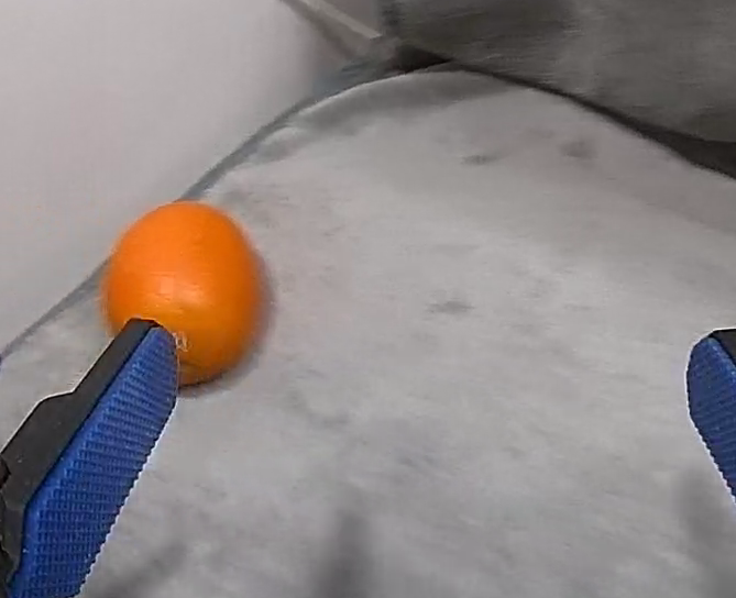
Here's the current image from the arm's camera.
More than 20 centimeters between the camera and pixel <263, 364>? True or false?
true
